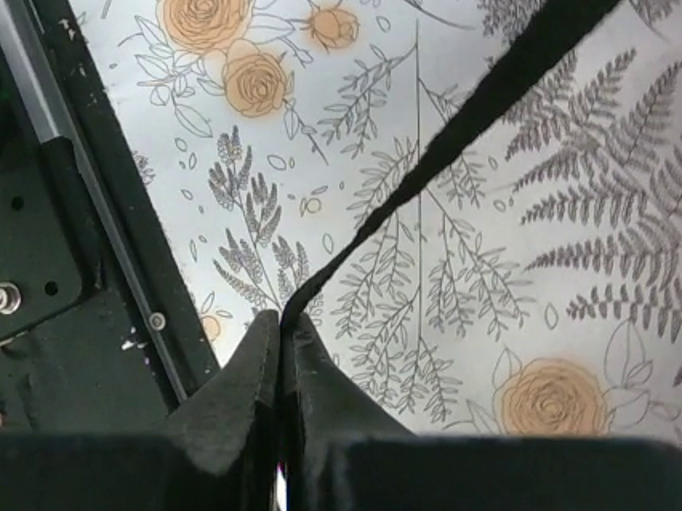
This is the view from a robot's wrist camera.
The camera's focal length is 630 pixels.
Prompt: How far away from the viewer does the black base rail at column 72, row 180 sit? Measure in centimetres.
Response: Approximately 26.3 cm

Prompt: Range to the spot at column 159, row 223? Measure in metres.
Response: Approximately 0.262 m

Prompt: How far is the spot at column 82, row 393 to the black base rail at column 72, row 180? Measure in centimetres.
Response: Approximately 9.2 cm

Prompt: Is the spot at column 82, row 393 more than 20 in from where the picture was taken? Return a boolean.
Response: False

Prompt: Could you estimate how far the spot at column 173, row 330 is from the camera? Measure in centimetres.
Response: Approximately 26.1 cm

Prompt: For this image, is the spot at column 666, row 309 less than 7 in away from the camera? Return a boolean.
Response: False

